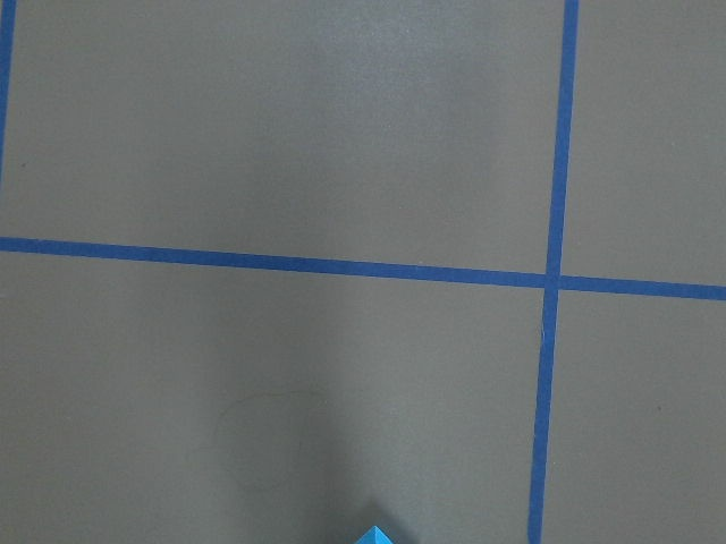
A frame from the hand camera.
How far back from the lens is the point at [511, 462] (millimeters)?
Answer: Maybe 365 millimeters.
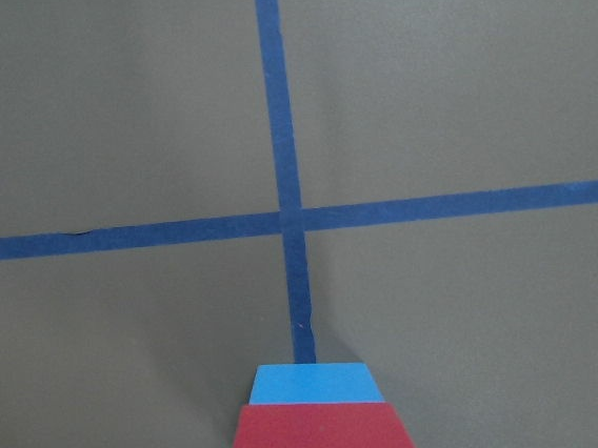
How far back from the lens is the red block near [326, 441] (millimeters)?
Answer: Maybe 141 millimeters.
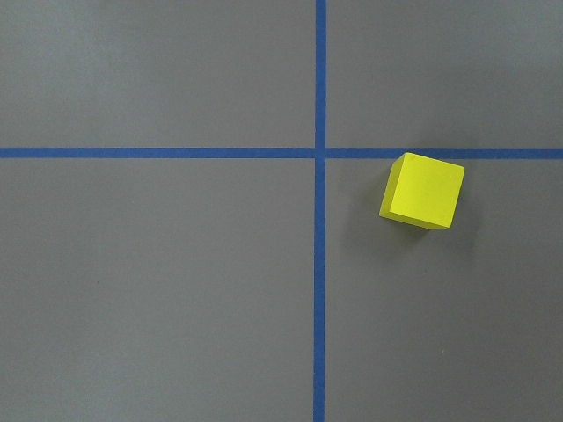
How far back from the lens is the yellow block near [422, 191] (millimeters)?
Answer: Maybe 326 millimeters.
